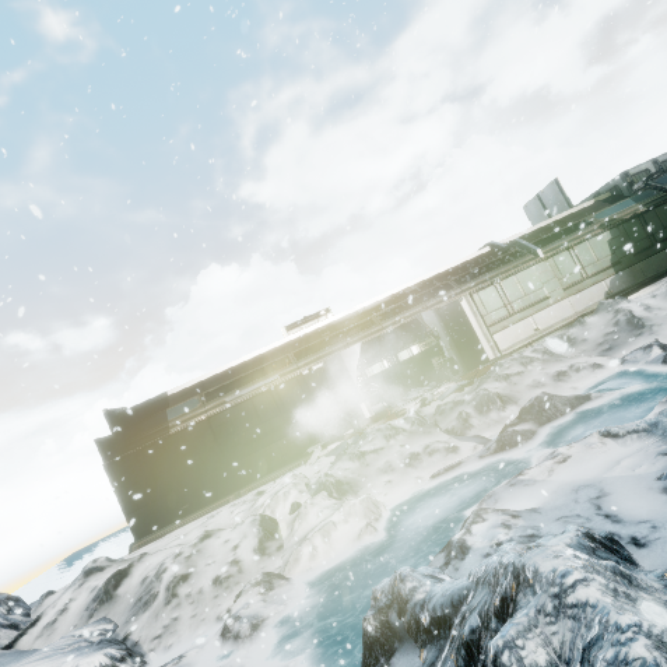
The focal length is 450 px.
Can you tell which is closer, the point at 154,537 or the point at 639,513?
the point at 639,513

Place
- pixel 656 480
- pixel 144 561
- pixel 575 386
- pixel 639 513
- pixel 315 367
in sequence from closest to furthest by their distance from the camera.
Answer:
pixel 639 513 → pixel 656 480 → pixel 144 561 → pixel 575 386 → pixel 315 367

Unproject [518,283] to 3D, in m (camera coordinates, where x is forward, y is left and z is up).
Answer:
(17.60, -7.28, 1.92)

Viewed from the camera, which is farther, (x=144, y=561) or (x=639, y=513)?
(x=144, y=561)

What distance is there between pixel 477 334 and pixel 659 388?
27.2 feet

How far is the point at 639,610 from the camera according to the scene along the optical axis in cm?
230

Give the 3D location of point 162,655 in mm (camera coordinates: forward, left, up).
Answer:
(7350, 2865, -5433)

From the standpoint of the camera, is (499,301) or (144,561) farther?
(499,301)

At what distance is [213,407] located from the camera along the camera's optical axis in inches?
624

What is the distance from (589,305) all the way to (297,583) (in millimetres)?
15818

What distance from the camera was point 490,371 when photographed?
1413 cm

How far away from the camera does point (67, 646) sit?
7.96m

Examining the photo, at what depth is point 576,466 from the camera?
688 centimetres

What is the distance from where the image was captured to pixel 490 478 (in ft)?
28.8

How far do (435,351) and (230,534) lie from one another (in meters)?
18.0

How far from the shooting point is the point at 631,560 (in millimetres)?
4066

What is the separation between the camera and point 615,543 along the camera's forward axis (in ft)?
14.0

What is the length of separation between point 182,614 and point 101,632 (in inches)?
75.9

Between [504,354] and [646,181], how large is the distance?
460 inches

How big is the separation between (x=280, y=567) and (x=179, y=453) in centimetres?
788

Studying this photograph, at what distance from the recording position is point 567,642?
2317 millimetres

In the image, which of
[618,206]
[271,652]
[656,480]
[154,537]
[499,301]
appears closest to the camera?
[656,480]

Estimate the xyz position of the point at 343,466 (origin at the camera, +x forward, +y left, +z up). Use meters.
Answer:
(11.24, -0.26, -3.42)
